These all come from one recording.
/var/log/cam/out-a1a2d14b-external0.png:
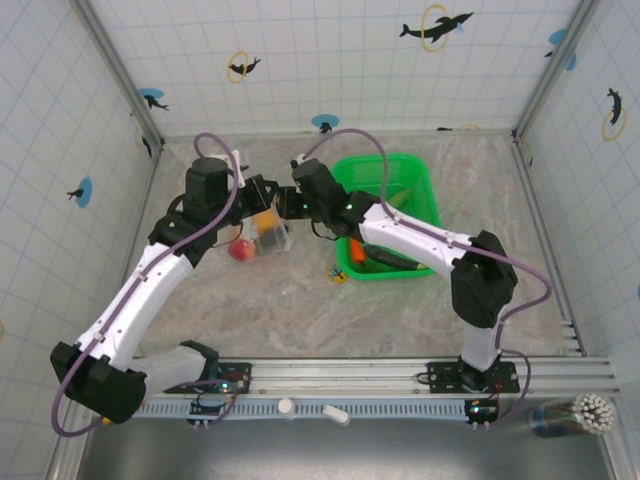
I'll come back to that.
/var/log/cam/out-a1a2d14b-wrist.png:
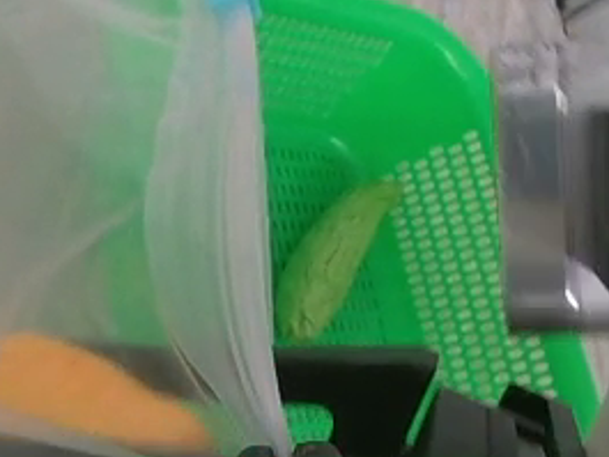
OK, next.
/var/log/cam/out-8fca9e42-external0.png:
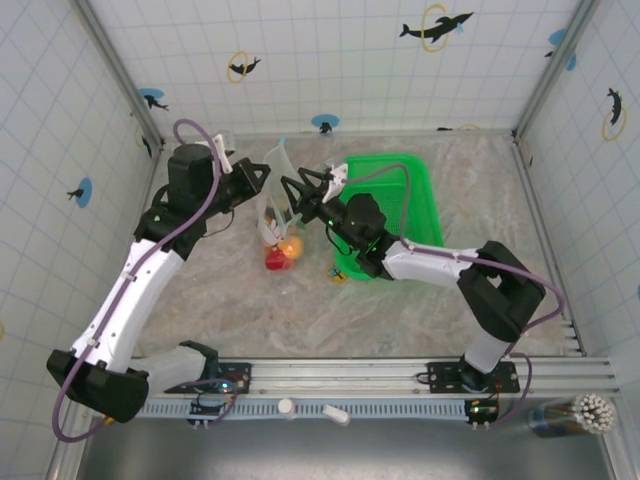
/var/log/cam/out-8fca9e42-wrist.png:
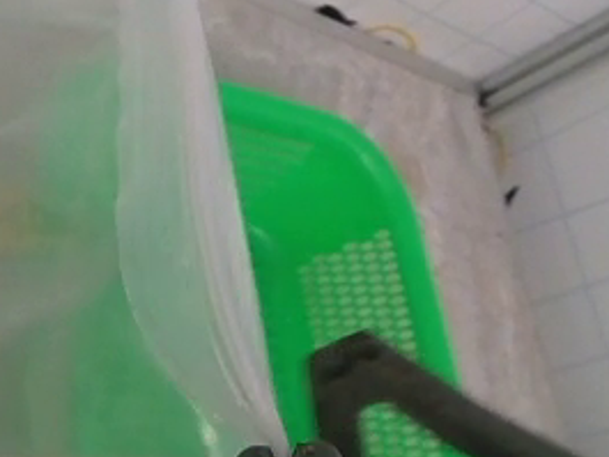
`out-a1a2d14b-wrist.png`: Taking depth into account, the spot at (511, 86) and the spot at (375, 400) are 76 mm apart.
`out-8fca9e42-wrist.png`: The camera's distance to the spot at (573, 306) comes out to 896 mm.
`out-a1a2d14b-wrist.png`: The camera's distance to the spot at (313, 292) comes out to 466 mm.
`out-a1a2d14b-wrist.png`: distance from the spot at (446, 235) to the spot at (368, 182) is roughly 55 mm
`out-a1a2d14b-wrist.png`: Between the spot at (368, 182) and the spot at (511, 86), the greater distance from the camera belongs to the spot at (368, 182).
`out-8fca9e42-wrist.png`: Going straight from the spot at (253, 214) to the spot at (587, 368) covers 436 mm.
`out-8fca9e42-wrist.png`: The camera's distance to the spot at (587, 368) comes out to 876 mm.
